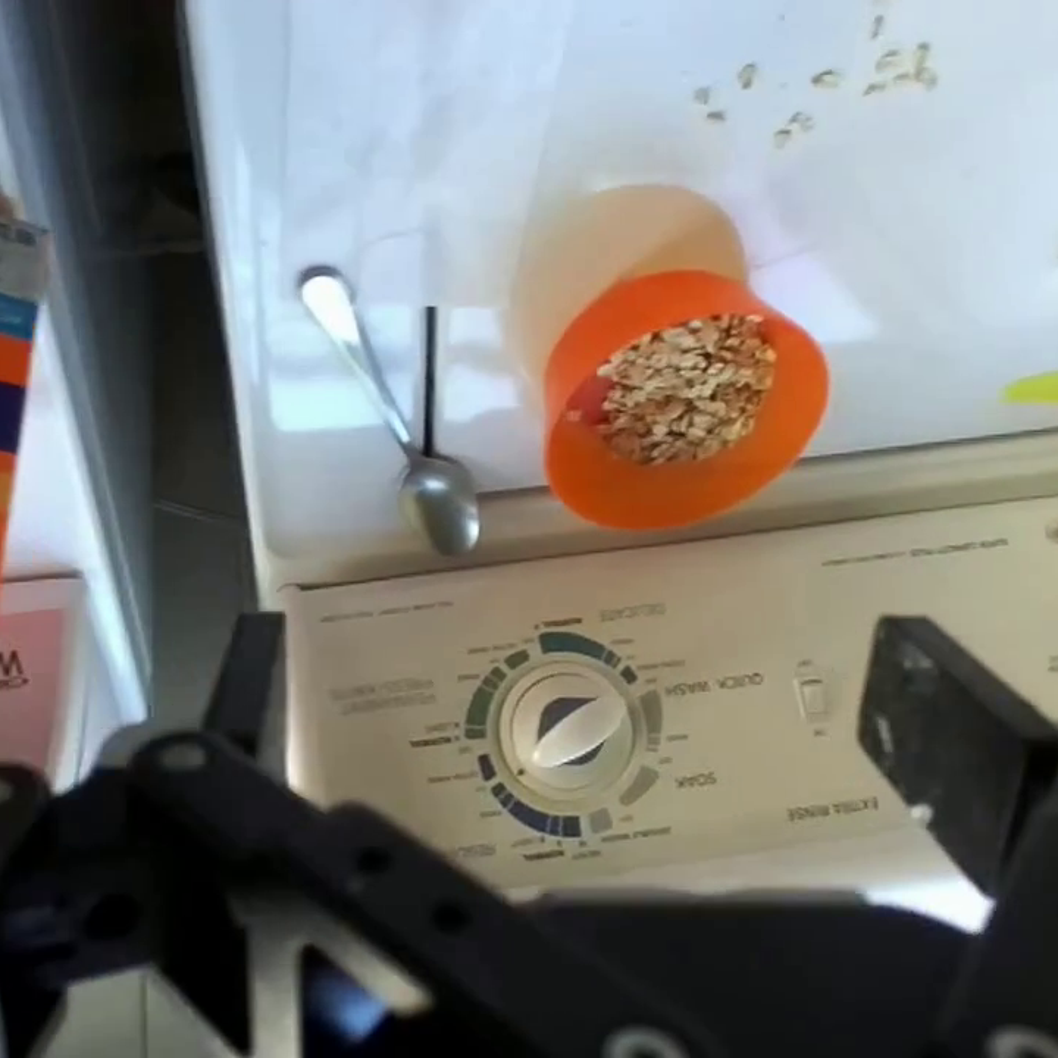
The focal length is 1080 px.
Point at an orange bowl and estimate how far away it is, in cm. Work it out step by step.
Position in the image: (626, 494)
Edges: (546, 403), (826, 397)
Apparent size = √((826 − 546)² + (403 − 397)²) = 280 px
Actual size ≈ 11.5 cm
Distance from the camera = focal length × actual size ÷ apparent size = 1080 × 11.5 ÷ 280 = 44.4 cm
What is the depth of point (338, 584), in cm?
54.0
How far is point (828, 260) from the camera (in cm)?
44.7
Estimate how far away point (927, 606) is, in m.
0.524
